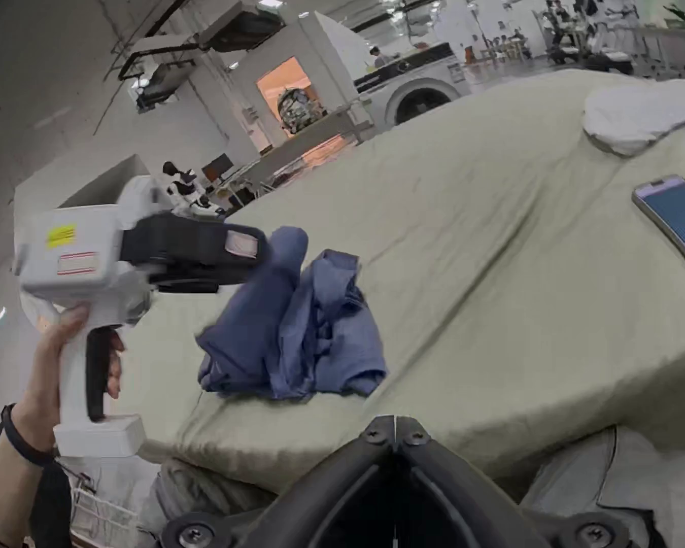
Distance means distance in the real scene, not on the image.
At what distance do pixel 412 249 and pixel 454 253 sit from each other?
0.187 ft

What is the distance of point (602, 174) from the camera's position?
0.721 ft

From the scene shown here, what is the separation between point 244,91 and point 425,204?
24.183ft

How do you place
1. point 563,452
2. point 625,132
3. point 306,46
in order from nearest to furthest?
point 563,452 < point 625,132 < point 306,46

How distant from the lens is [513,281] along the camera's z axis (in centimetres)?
20.5

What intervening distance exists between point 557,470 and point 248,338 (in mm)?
273

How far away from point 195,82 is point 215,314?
23.539ft

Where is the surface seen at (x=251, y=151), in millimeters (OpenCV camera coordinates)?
(-2116, -2737, 6050)

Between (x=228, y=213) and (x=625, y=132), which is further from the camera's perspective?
(x=228, y=213)

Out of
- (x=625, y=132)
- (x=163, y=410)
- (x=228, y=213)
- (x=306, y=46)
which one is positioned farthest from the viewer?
(x=306, y=46)

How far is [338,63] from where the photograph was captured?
5.230 metres

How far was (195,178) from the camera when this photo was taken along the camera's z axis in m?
3.910

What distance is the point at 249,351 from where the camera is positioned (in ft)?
0.835

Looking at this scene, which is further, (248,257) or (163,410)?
(163,410)

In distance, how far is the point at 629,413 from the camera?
105mm

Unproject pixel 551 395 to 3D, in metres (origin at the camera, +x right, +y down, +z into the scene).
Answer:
(0.121, 0.072, 0.128)

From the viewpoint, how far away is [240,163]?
245.30 inches

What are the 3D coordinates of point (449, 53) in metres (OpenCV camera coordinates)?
(0.508, -1.198, 1.181)

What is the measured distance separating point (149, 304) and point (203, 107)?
257.70 inches

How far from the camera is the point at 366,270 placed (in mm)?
340

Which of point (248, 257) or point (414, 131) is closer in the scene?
point (248, 257)

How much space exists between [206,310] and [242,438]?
1.194 ft

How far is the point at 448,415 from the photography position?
160 mm
